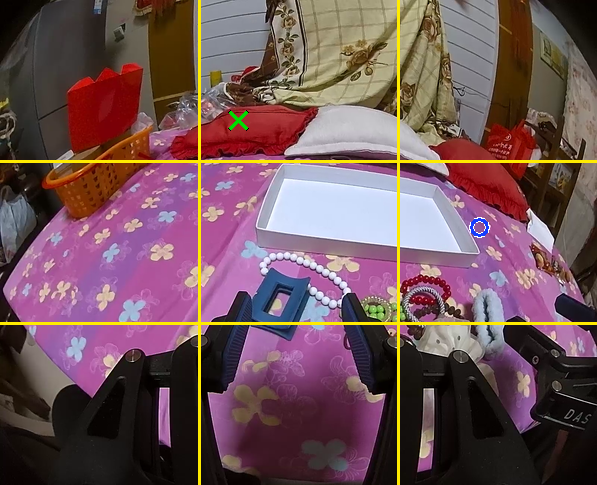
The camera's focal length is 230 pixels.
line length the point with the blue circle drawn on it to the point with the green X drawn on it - 647 mm
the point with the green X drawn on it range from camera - 556 mm
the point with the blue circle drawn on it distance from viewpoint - 366 mm
